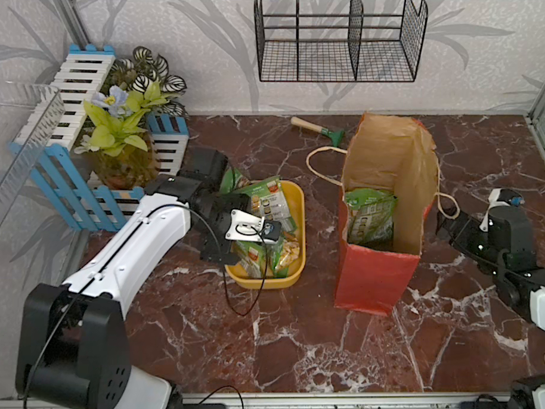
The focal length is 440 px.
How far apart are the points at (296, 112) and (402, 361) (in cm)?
70.3
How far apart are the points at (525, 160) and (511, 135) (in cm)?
8.4
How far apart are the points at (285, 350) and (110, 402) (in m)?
0.436
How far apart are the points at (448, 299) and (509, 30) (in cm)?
66.3
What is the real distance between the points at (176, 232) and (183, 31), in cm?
64.8
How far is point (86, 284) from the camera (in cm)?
45.8
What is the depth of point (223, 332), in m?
0.858
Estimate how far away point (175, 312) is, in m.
0.889
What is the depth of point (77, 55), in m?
0.965
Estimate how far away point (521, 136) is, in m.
1.191
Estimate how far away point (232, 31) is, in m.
1.075
